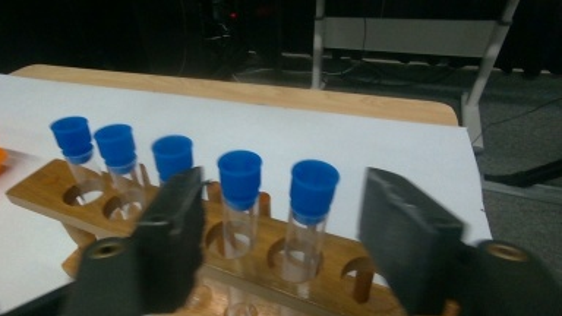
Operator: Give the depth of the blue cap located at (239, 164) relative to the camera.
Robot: ~119 millimeters
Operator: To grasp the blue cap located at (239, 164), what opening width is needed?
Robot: ~14 millimeters
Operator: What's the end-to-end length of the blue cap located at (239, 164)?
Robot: ~22 millimeters
